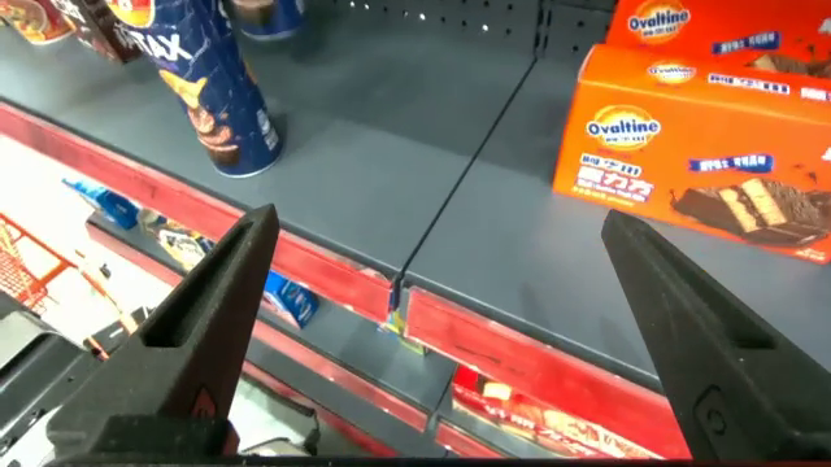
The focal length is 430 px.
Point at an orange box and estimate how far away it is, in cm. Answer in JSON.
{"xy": [696, 148], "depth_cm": 25.3}
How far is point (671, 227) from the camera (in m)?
0.30
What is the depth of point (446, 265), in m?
0.30
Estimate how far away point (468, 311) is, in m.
0.28
